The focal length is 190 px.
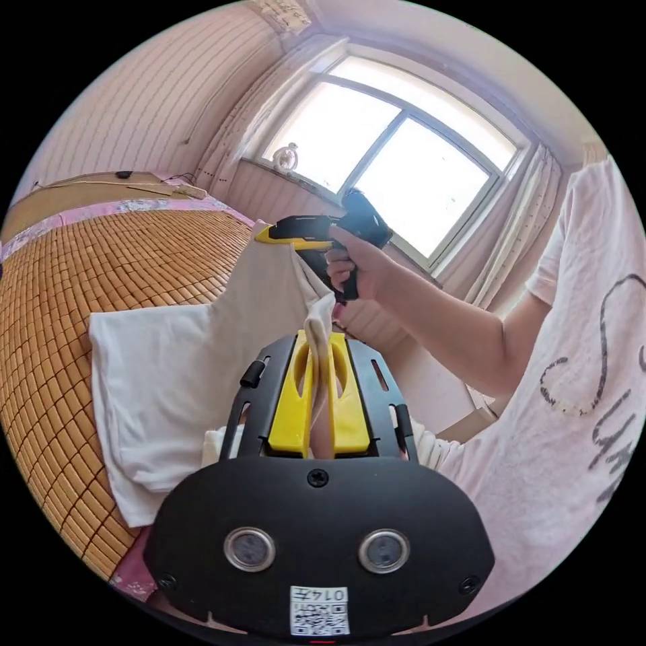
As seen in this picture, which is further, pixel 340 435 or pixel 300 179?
pixel 300 179

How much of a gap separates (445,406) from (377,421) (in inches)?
41.10

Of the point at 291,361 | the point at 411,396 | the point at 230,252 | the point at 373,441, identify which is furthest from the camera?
the point at 411,396

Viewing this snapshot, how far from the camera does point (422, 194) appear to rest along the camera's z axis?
1.264 metres

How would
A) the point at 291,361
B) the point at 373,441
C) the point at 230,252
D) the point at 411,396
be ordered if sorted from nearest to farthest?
1. the point at 373,441
2. the point at 291,361
3. the point at 230,252
4. the point at 411,396

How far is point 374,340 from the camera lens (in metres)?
1.785

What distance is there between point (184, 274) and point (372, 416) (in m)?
0.540

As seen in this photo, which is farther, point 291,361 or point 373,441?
point 291,361

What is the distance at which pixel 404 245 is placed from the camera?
58.12 inches

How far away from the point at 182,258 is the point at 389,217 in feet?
5.258

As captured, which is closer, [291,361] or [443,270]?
[291,361]

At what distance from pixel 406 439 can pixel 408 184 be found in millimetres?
1890

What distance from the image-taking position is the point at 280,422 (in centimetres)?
6.7

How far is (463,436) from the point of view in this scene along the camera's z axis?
0.668 meters

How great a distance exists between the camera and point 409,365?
1.432 metres

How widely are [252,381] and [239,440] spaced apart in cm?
2.7

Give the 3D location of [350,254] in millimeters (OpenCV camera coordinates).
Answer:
(32, -99, 234)

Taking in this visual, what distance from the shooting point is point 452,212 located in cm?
126.4

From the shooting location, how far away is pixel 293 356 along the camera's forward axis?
3.84 inches

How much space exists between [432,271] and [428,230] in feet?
1.231

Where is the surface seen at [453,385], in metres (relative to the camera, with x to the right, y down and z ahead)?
(0.695, 0.300, 0.869)

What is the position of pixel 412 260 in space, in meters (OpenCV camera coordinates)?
(0.708, -0.565, 1.379)

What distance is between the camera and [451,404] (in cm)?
79.3
